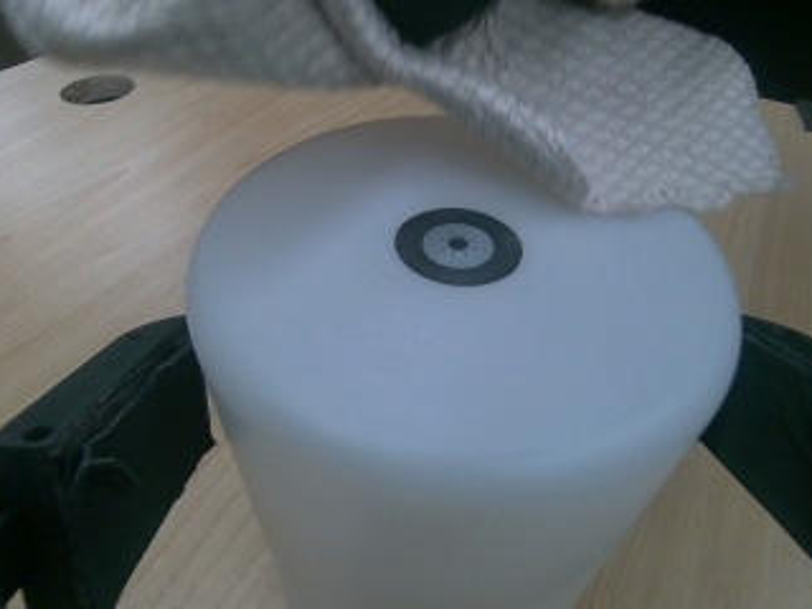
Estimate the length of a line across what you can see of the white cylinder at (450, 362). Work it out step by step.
True size ≈ 6.6 cm
Opposite edges: (201, 362), (734, 362)
Apparent size = 734 − 201 = 533 px
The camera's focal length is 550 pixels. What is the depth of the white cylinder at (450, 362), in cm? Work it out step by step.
Distance = focal length × true size / apparent size = 550 × 6.6 / 533 = 6.8 cm
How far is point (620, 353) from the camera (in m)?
0.065
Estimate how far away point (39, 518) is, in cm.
6.1
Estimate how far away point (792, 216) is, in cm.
30.0
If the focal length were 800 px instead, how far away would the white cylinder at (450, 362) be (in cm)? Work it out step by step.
Distance = focal length × true size / apparent size = 800 × 6.6 / 533 = 9.9 cm
